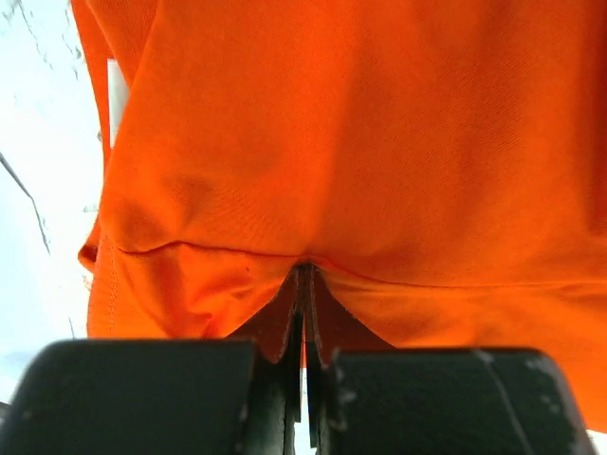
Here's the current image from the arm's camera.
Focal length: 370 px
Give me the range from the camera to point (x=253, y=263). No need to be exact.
0.14 m

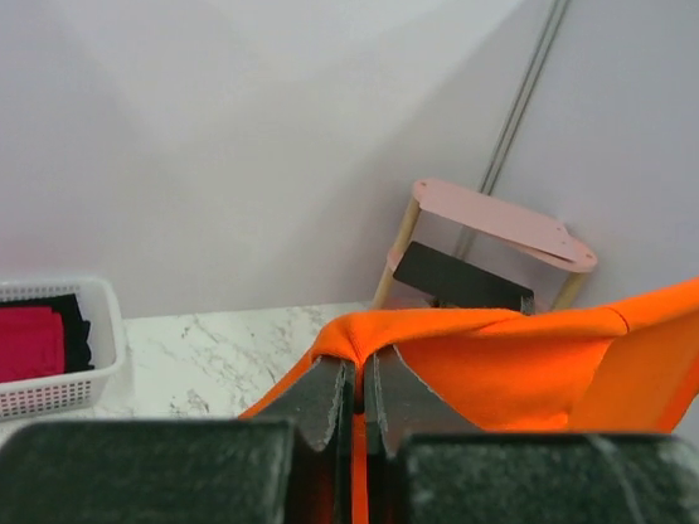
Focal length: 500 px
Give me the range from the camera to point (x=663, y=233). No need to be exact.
0.85 m

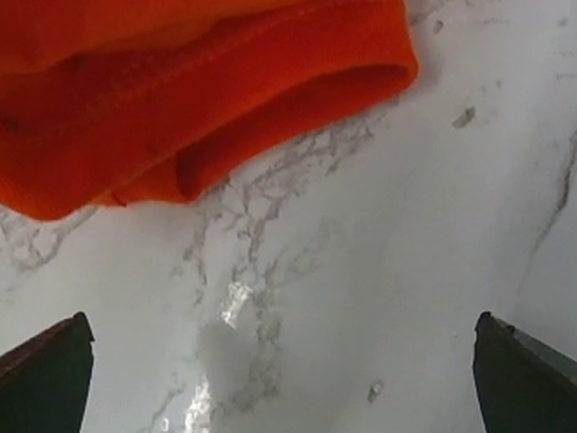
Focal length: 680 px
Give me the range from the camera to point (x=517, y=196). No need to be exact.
0.18 m

